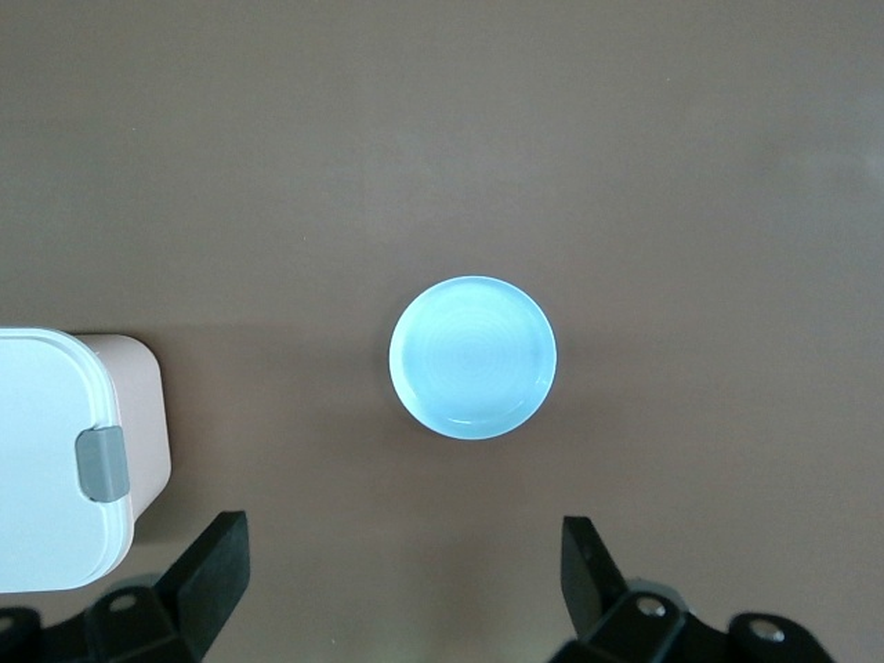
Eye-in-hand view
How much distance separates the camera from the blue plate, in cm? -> Estimated at 60.2 centimetres.
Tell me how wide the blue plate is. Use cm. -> 18.4 centimetres, roughly.
